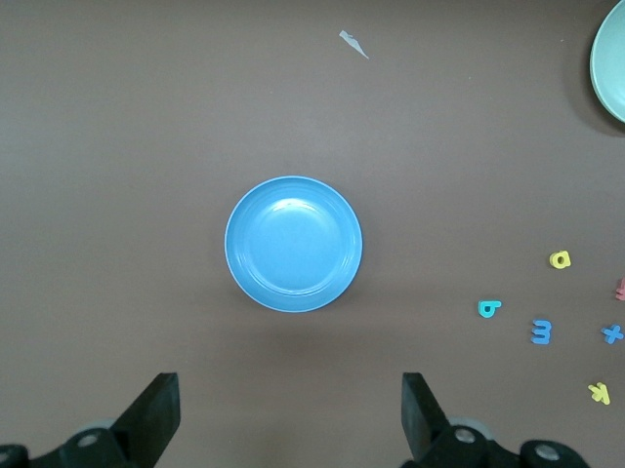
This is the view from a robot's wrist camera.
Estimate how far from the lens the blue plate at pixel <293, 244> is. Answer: about 561 mm
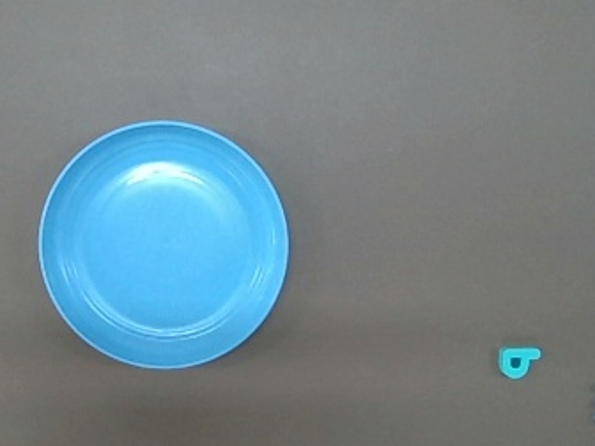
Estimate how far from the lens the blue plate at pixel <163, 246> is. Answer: about 551 mm
